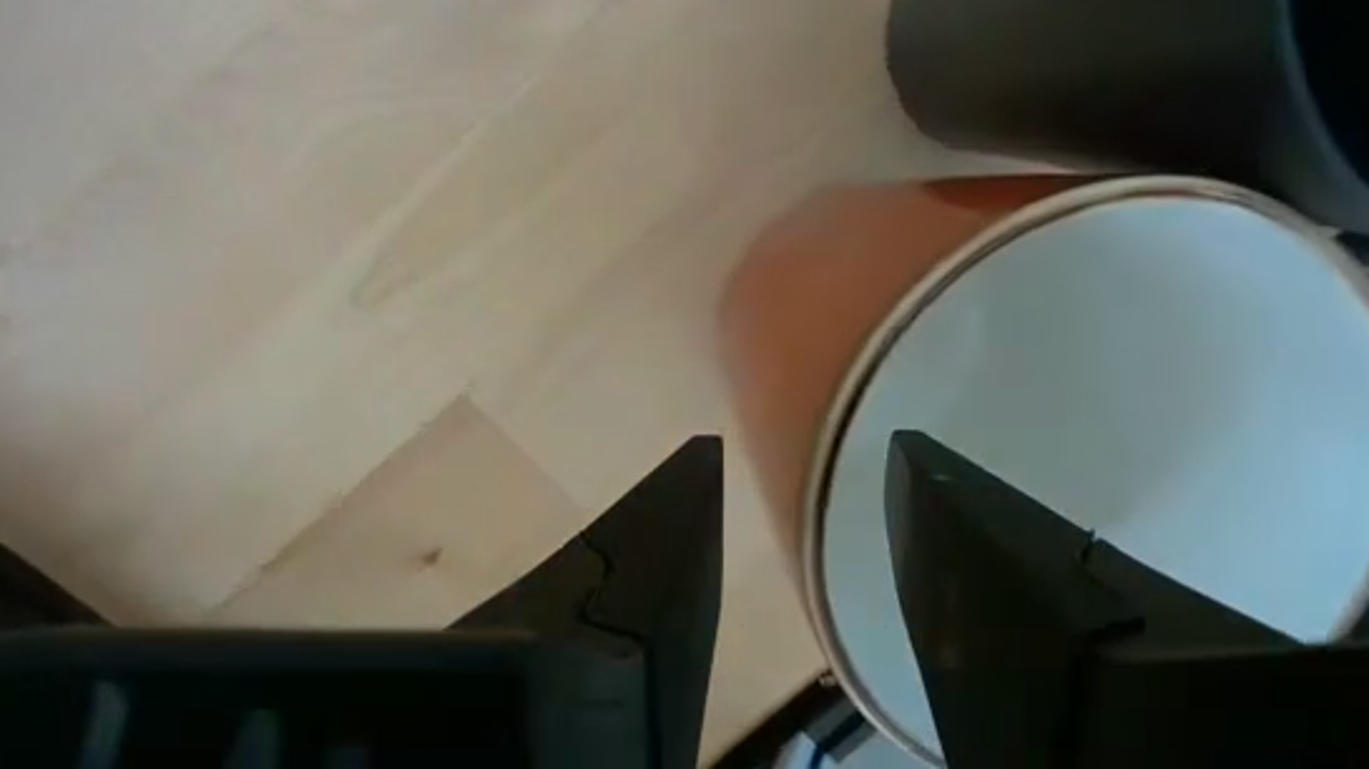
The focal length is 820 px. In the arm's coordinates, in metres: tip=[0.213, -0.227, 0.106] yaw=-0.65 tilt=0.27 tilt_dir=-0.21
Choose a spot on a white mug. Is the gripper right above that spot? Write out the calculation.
White mug: pixel (1134, 443)
Spot straight below the gripper: (641, 295)
Offset right in the image ≈ 0.064 m
Offset up in the image ≈ -0.007 m
Image right, in the arm's axes = (cos(yaw), sin(yaw)) = (cos(-0.65), sin(-0.65)) = (0.796, -0.605)
Image up, in the arm's axes = (-sin(yaw), cos(yaw)) = (0.605, 0.796)
Move = offset right · image right + offset up · image up = 0.064 · (0.796, -0.605) + (-0.007) · (0.605, 0.796) = (0.047, -0.044) m
Target = tip + move = (0.213, -0.227) + (0.047, -0.044) = (0.260, -0.271) m
Distance to move = √(0.047² + (-0.044)²) = 0.064 m
Lined up (within 0.02 m)? 0.064 ≥ 0.02, so no
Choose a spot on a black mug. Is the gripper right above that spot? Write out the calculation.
Black mug: pixel (1106, 16)
Spot straight below the gripper: (641, 295)
Offset right in the image ≈ 0.068 m
Offset up in the image ≈ 0.063 m
Image right, in the arm's axes = (cos(yaw), sin(yaw)) = (cos(-0.65), sin(-0.65)) = (0.796, -0.605)
Image up, in the arm's axes = (-sin(yaw), cos(yaw)) = (0.605, 0.796)
Move = offset right · image right + offset up · image up = 0.068 · (0.796, -0.605) + 0.063 · (0.605, 0.796) = (0.092, 0.009) m
Target = tip + move = (0.213, -0.227) + (0.092, 0.009) = (0.305, -0.218) m
Distance to move = √(0.092² + 0.009²) = 0.092 m
Lined up (within 0.02 m)? 0.092 ≥ 0.02, so no
